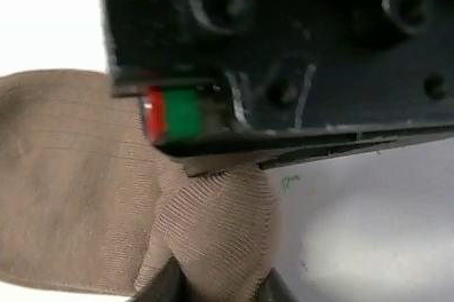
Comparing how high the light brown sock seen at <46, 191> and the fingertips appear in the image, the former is higher.
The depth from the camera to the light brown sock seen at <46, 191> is 174 millimetres.
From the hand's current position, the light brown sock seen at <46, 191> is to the left.
